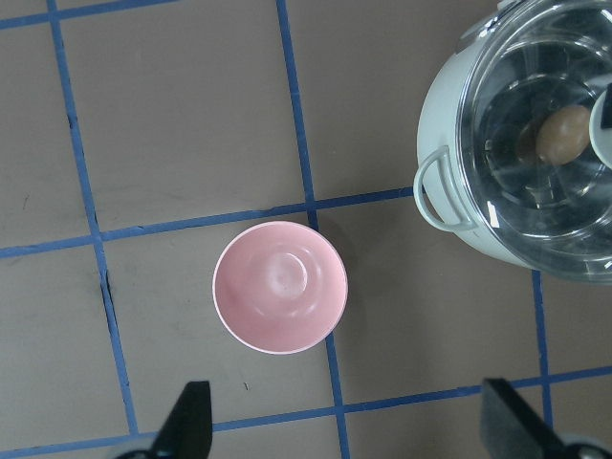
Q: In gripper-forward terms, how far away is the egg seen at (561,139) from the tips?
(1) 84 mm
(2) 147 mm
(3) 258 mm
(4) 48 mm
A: 3
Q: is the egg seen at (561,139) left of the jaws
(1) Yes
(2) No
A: 2
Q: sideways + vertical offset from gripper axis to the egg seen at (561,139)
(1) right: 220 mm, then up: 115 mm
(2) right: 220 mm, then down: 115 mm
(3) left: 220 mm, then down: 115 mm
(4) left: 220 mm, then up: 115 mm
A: 1
